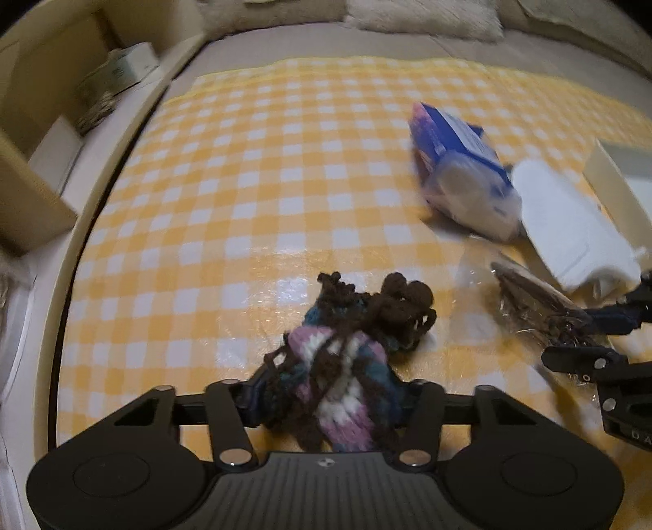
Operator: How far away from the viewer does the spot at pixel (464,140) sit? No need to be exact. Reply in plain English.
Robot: The spot at pixel (464,140) appears at a camera distance of 18cm.
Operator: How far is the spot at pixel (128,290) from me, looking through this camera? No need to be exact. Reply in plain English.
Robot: The camera is separated from the spot at pixel (128,290) by 21cm.
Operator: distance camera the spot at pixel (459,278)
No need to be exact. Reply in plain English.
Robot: In camera coordinates, the spot at pixel (459,278) has a depth of 20cm.
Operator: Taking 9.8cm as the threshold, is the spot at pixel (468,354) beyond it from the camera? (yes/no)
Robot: yes
